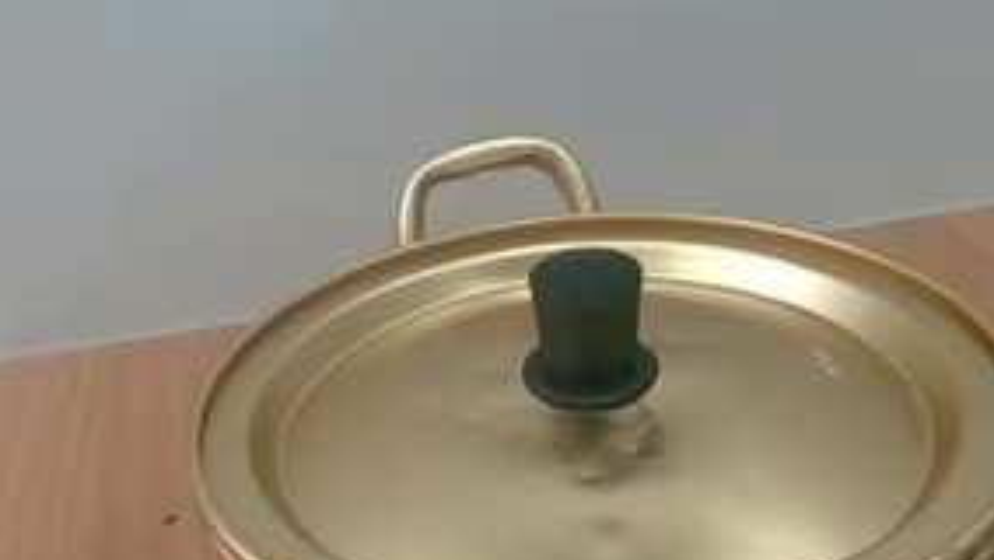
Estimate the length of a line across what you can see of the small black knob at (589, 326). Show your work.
Real size ≈ 3.2 cm
Edges: (589, 250), (589, 407)
Size in pixels = 407 - 250 = 157 px
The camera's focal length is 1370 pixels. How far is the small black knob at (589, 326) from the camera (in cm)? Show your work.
Depth = focal length · real size / size in pixels = 1370 · 3.2 / 157 = 27.9 cm
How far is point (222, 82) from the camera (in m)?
0.45
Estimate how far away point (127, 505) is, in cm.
40.9
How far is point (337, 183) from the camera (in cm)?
47.1
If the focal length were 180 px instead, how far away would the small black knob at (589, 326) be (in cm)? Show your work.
Depth = focal length · real size / size in pixels = 180 · 3.2 / 157 = 3.7 cm
